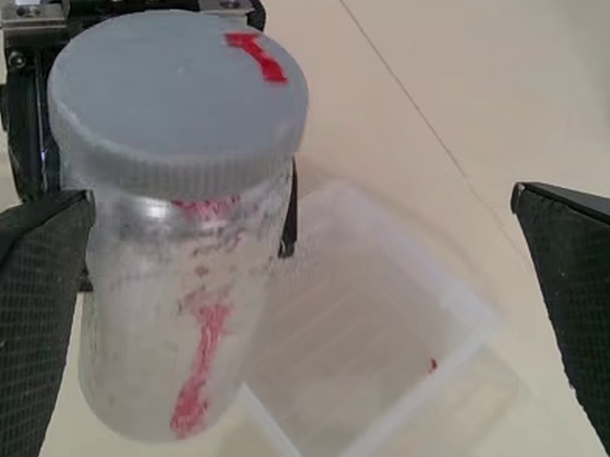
The round grey ribbed lid width (cm)? Answer: 4.6 cm
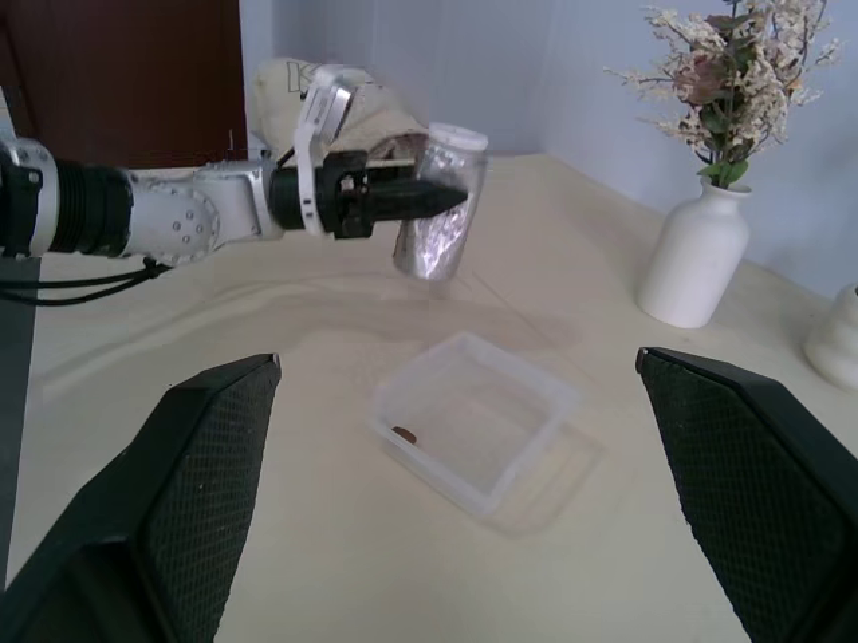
The white vase @ (701, 247) width (cm)? Answer: 7.6 cm
